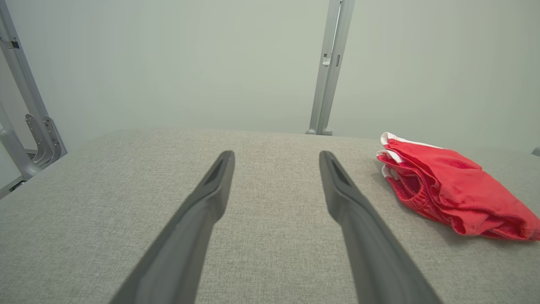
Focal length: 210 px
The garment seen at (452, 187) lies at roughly 0.239 m from the camera.
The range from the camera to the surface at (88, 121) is 0.761 m.
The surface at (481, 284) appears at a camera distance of 0.194 m.
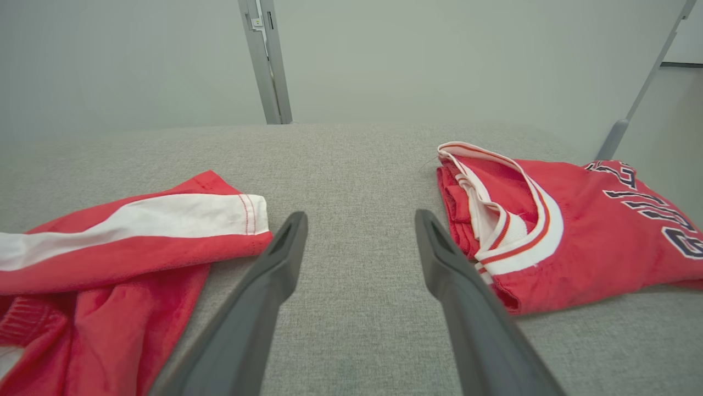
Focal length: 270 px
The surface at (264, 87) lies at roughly 0.704 m from the camera.
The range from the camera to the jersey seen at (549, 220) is 0.196 m.
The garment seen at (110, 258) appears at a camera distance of 0.152 m.
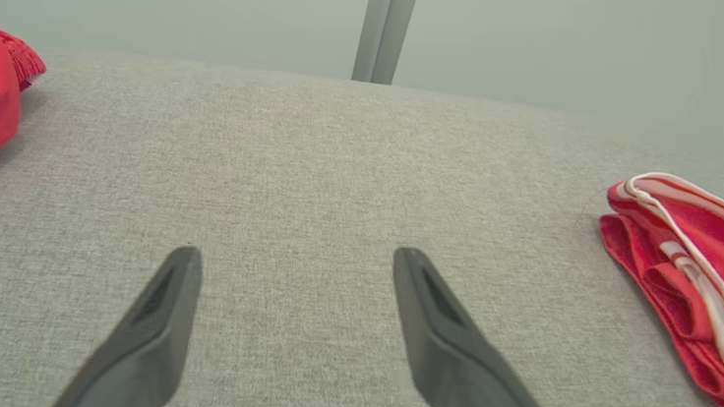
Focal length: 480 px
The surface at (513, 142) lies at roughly 0.387 m from the camera.
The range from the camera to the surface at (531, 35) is 0.806 m.
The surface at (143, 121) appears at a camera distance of 0.292 m.
